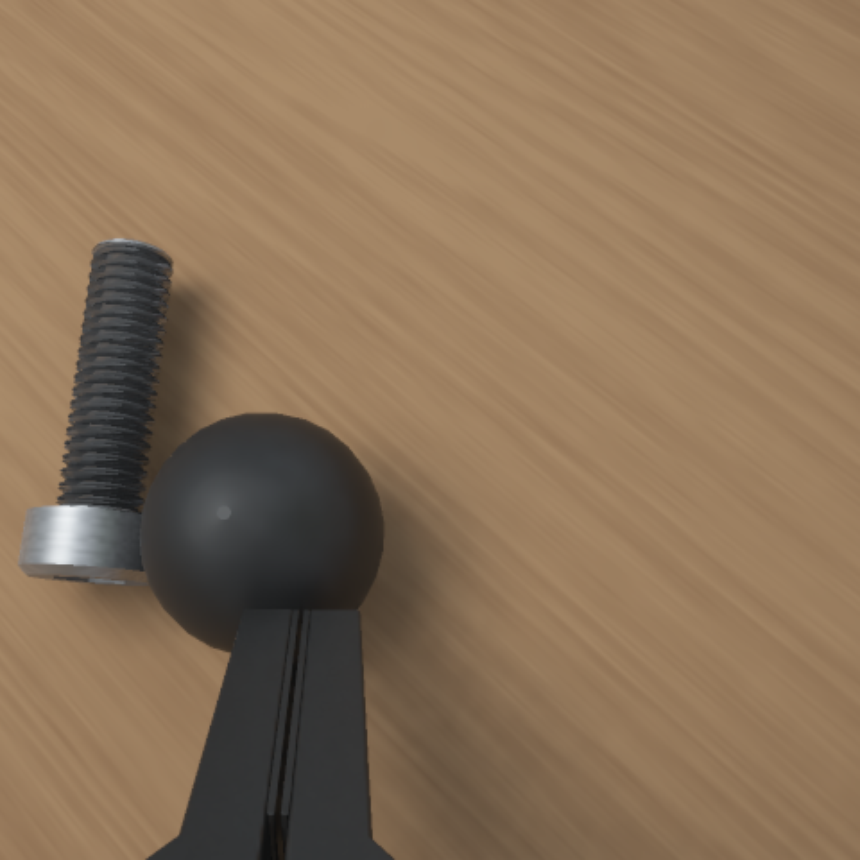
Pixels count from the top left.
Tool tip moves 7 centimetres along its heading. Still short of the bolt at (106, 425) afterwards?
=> No
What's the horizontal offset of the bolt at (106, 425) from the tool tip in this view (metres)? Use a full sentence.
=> Lining my fingers up with the bolt at (106, 425) takes a sideways move of 0.038 metres left.
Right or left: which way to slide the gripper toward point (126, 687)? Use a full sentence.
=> To line up with point (126, 687), the gripper must shift left.
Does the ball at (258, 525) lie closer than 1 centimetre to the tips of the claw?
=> No
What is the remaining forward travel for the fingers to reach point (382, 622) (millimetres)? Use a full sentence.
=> Moving straight along its axis, the tool tip reaches the level of point (382, 622) after 24 millimetres.
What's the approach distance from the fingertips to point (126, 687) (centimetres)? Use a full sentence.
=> Moving straight along its axis, the tool tip reaches the level of point (126, 687) after 2.1 centimetres.
